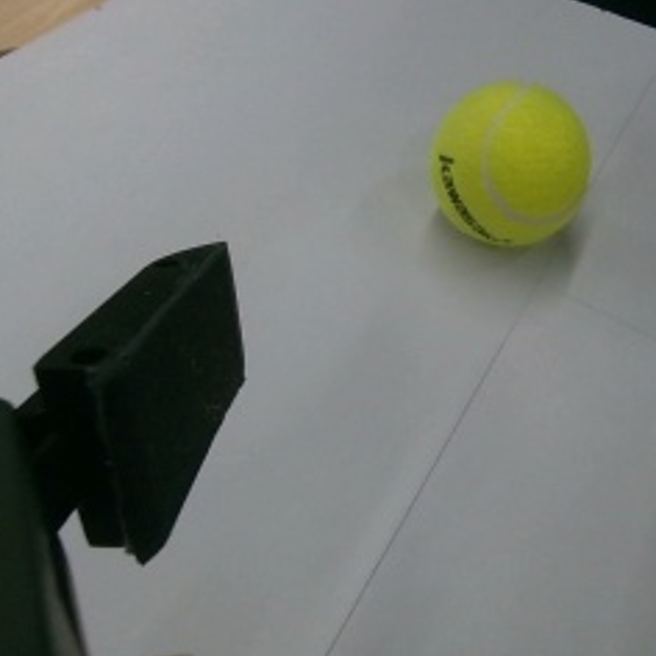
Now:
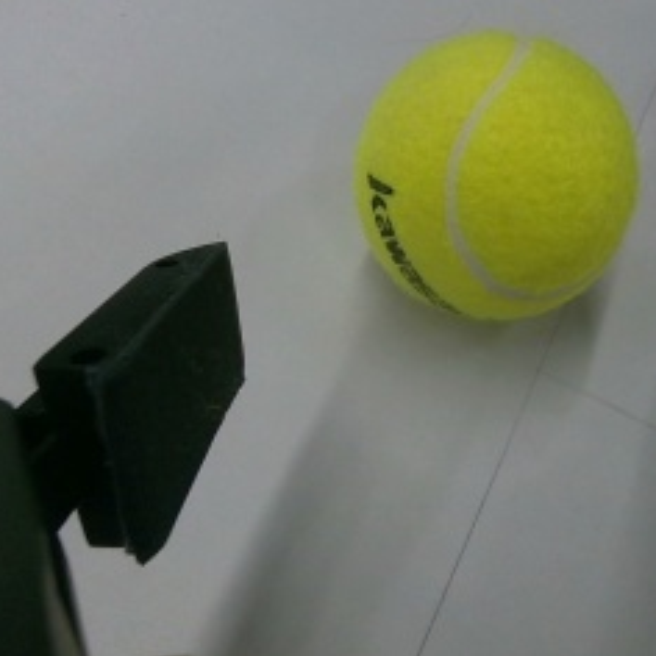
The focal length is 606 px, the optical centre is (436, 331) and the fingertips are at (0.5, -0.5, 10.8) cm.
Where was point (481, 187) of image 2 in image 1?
[500, 154]
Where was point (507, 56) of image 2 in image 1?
[515, 91]
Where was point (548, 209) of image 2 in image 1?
[536, 167]
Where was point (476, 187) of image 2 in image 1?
[497, 154]
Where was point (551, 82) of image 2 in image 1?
[538, 104]
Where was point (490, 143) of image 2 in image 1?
[505, 132]
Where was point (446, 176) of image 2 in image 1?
[482, 150]
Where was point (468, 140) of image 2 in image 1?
[493, 131]
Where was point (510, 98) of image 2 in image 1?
[515, 110]
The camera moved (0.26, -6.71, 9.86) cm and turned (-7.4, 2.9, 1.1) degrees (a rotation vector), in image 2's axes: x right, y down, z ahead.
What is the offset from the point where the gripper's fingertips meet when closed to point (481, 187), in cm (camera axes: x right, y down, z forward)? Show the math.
Match in image 1: (500, 154)
Lens distortion: small
With the camera's turn undone = (500, 154) rotated by (7.4, -2.9, -1.1) degrees = (467, 65)
Shift in y = 65 - 187 = -122 px
Pixels from centre = 65 - 331 = -266 px
Depth = (focal length * move down - pixels from centre * move ahead) / shift = (606 * (-6.71) - (-266) * 9.86) / (-122) = (-4066.26 - (-2622.76)) / (-122) = -1443.5 / (-122) = 11.8 cm
Right of the camera = (x - centre x) * depth / focal length = (481 - 436) * 11.8 / 606 = 0.9 cm
Down from the camera = (y - centre y) * depth / focal length = (187 - 331) * 11.8 / 606 = -2.8 cm
Offset = (right, down, depth) - fingertips = (0.9, -2.8, 11.8) - (0.5, -0.5, 10.8) = (0.4, -2.3, 1.0) cm
Is that point where the fingertips would close? no
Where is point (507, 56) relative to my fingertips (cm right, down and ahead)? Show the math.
Match in image 1: (515, 91)
Lens distortion: small
With the camera's turn undone = (515, 91) rotated by (7.4, -2.9, -1.1) degrees = (482, -5)
Shift in y = -5 - 56 = -61 px
Pixels from centre = -5 - 331 = -336 px
Depth = (focal length * move down - pixels from centre * move ahead) / shift = (606 * (-6.71) - (-336) * 9.86) / (-61) = (-4066.26 - (-3312.96)) / (-61) = -753.3 / (-61) = 12.3 cm
Right of the camera = (x - centre x) * depth / focal length = (507 - 436) * 12.3 / 606 = 1.4 cm
Down from the camera = (y - centre y) * depth / focal length = (56 - 331) * 12.3 / 606 = -5.6 cm
Offset = (right, down, depth) - fingertips = (1.4, -5.6, 12.3) - (0.5, -0.5, 10.8) = (0.9, -5.1, 1.5) cm
Is that point where the fingertips would close? no
